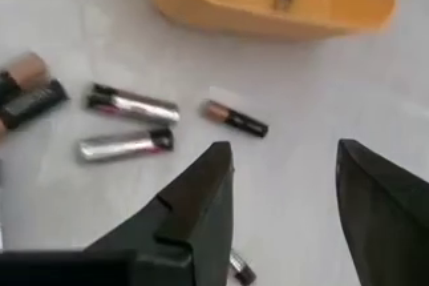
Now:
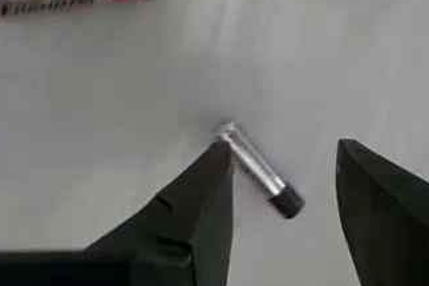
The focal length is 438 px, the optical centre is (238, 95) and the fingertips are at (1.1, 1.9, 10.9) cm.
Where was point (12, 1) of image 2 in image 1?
[103, 156]
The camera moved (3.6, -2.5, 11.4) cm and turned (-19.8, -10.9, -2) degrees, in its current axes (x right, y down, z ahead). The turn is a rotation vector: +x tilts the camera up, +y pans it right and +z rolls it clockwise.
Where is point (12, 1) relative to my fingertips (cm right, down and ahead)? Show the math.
Same point in image 1: (103, 156)
Lens distortion: small
With the camera's turn undone = (103, 156) rotated by (19.8, 10.9, 2) degrees = (190, 0)
Parallax in x = 190 - 12 = 178 px
Pixels from centre = 190 - 238 = -48 px
Depth = (focal length * move right - pixels from centre * move ahead) / parallax = (438 * 3.6 - (-48) * 11.4) / 178 = (1576.8 - (-547.2)) / 178 = 2124 / 178 = 11.9 cm
Right of the camera = (x - centre x) * depth / focal length = (12 - 238) * 11.9 / 438 = -6.1 cm
Down from the camera = (y - centre y) * depth / focal length = (1 - 95) * 11.9 / 438 = -2.6 cm
Offset = (right, down, depth) - fingertips = (-6.1, -2.6, 11.9) - (1.1, 1.9, 10.9) = (-7.2, -4.5, 1.0) cm
Is that point where the fingertips would close? no
